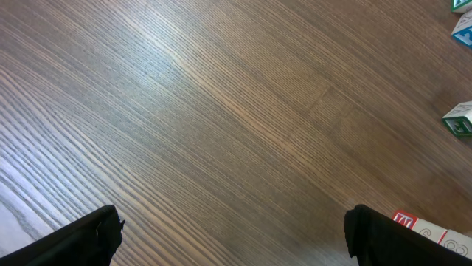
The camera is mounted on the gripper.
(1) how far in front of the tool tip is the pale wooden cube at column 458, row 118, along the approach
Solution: ~18.1 centimetres
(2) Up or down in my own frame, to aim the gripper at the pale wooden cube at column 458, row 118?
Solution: Down
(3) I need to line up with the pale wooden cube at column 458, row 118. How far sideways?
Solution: Right: 25.3 centimetres
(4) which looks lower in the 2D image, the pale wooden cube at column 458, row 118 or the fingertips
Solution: The fingertips
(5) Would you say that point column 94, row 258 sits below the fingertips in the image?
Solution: Yes
